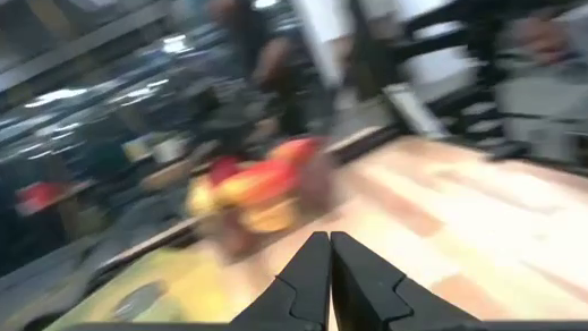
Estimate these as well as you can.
Can you estimate how far point x=16, y=25 is from point x=118, y=166? I need it in centimeters. Tell me briefly.
Roughly 190 centimeters in a straight line.
If you measured from the camera, would point x=281, y=176 or point x=16, y=25 be closer? Answer in a sentence.
I'd say point x=281, y=176.
Where along the depth axis is point x=26, y=245, counting from the camera? I need it in centimeters. Tell me briefly.
About 446 centimeters.
What's the length of the vector from point x=26, y=245 to point x=151, y=92? I need it in centimeters. Tell me briefly.
Straight line: 244 centimeters.
